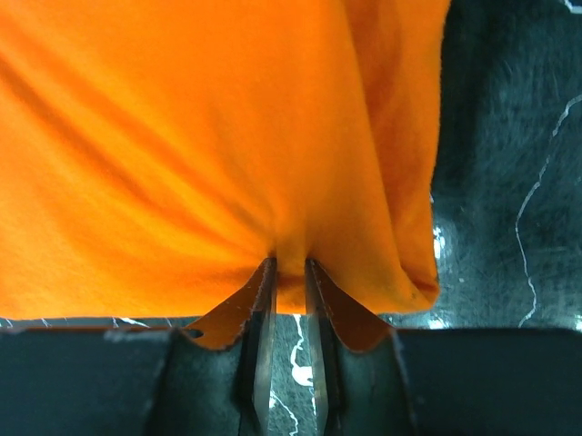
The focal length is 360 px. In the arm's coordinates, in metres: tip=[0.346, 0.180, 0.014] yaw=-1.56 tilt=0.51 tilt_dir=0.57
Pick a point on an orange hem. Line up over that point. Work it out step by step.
Orange hem: pixel (289, 259)
Spot straight below the gripper: (290, 268)
Gap right in the image ≈ 0.002 m
Gap up in the image ≈ 0.007 m
Image right, in the arm's axes = (cos(yaw), sin(yaw)) = (cos(-1.56), sin(-1.56)) = (0.011, -1.000)
Image up, in the arm's axes = (-sin(yaw), cos(yaw)) = (1.000, 0.011)
Move = gap right × image right + gap up × image up = 0.002 × (0.011, -1.000) + 0.007 × (1.000, 0.011) = (0.007, -0.002) m
Target = tip + move = (0.346, 0.180) + (0.007, -0.002) = (0.353, 0.178) m
Length of the move = √(0.007² + (-0.002)²) = 0.007 m
Lined up already (within 0.02 m)? 0.007 < 0.02, so yes
